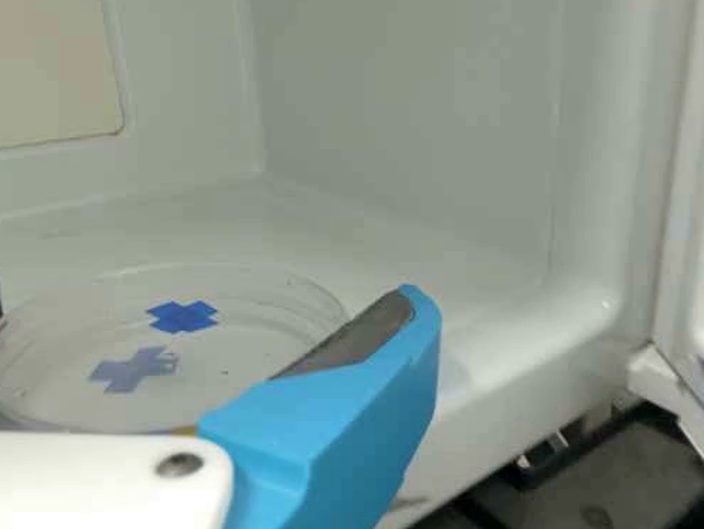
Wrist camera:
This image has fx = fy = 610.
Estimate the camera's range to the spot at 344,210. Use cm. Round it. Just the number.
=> 37
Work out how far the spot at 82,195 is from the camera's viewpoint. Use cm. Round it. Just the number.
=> 40
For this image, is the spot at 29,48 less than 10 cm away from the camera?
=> No
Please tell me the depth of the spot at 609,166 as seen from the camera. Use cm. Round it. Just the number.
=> 21
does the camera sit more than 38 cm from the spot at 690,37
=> No
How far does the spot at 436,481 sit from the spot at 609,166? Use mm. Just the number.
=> 121
